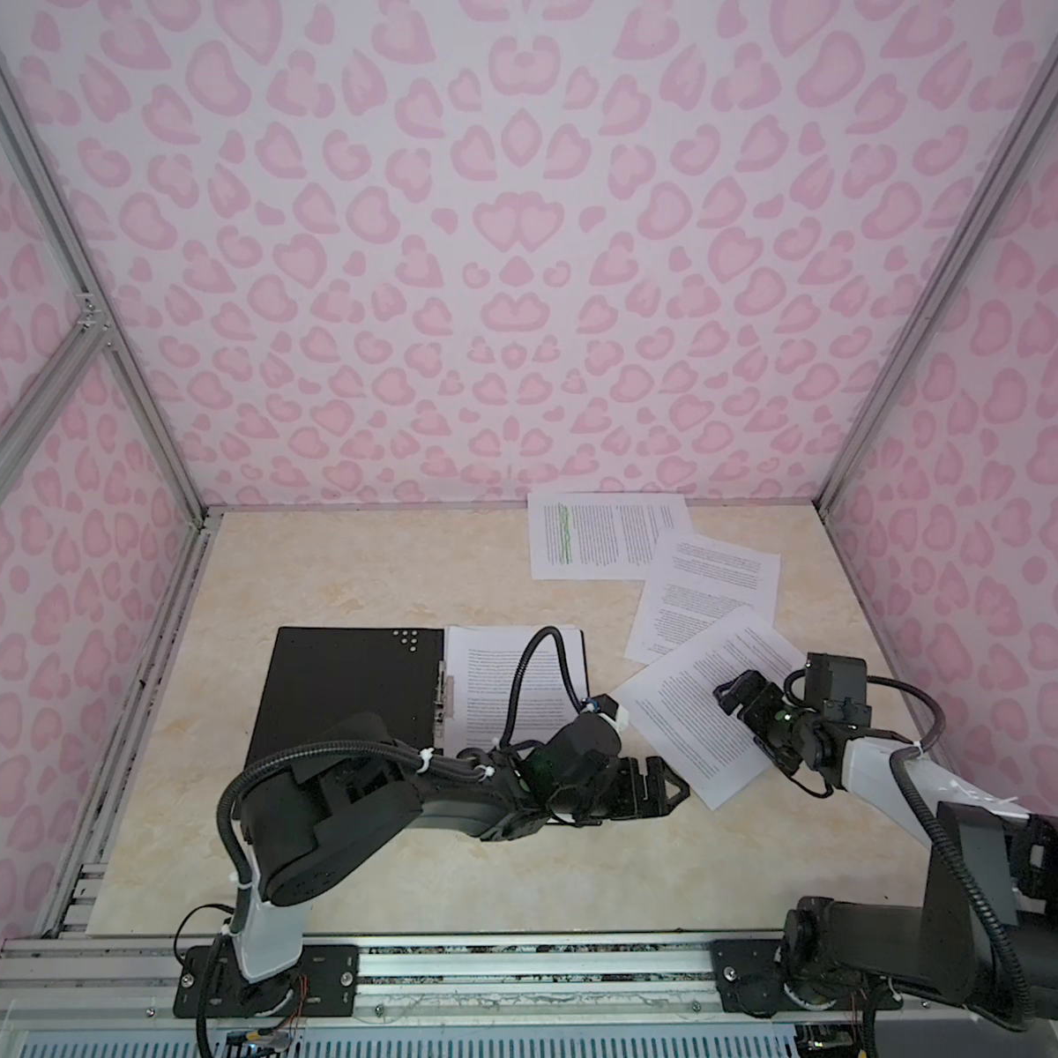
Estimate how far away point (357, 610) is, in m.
1.094
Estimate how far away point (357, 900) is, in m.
0.811
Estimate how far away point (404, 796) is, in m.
0.489
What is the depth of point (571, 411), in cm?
112.0
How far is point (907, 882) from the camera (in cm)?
82.3
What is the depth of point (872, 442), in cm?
112.8
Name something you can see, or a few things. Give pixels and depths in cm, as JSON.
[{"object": "far right paper sheet", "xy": [700, 590], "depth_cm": 111.0}, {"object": "green highlighted paper sheet", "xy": [572, 537], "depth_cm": 119.0}]
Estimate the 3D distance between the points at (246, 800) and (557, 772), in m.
0.317
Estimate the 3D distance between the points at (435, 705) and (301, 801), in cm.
46.9
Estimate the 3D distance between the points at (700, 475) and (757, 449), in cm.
10.7
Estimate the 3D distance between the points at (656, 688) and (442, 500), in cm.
53.1
